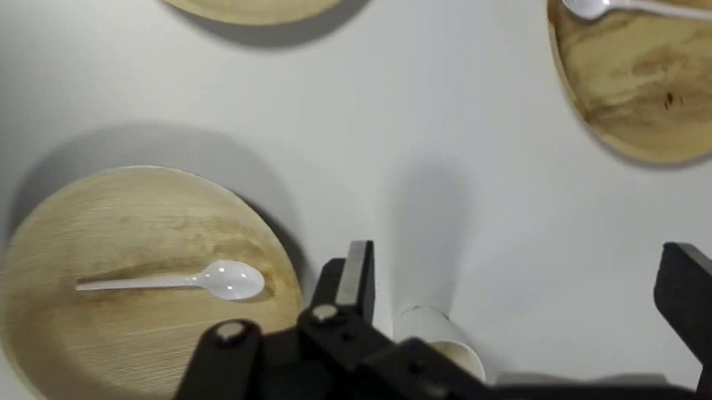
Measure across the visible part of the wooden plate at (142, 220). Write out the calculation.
True span ≈ 23.9 cm
Opposite edges: (20, 378), (244, 203)
Apparent span = √((244 - 20)² + (378 - 203)²) = 284 px
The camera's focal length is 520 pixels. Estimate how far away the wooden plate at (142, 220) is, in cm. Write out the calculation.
Depth = focal length × true span / apparent span = 520 × 23.9 / 284 = 43.8 cm
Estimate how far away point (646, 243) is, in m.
0.53
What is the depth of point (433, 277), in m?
0.51
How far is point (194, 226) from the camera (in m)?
0.47
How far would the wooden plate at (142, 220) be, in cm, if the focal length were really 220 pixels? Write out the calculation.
Depth = focal length × true span / apparent span = 220 × 23.9 / 284 = 18.5 cm
